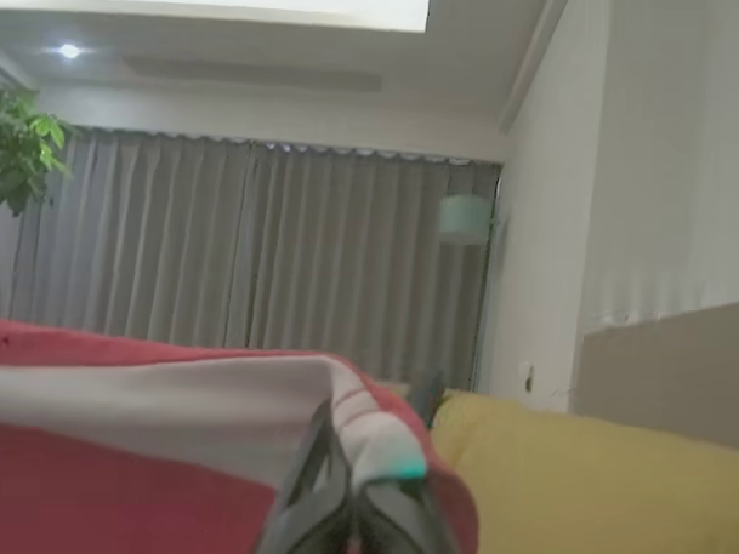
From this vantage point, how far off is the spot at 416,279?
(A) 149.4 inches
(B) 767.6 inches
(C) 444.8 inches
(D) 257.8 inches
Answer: A
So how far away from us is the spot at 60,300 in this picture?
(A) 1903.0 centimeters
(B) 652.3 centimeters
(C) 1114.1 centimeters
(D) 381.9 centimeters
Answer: D
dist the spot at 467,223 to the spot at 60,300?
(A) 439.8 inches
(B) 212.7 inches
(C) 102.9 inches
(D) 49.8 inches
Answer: C
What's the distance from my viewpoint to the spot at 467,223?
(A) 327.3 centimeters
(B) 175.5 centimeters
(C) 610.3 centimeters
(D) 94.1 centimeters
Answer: A
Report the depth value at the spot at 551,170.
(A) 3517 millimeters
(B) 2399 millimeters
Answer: B
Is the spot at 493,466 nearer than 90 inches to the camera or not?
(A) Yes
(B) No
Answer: A
